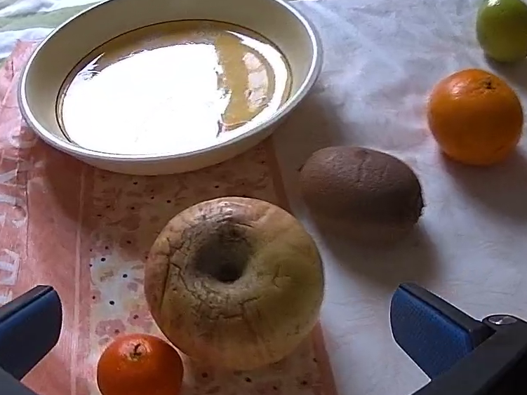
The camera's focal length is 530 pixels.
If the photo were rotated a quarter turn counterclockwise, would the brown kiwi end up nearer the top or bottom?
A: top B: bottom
A
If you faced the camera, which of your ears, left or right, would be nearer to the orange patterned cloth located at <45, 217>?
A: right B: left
A
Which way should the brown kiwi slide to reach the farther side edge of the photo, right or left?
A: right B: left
B
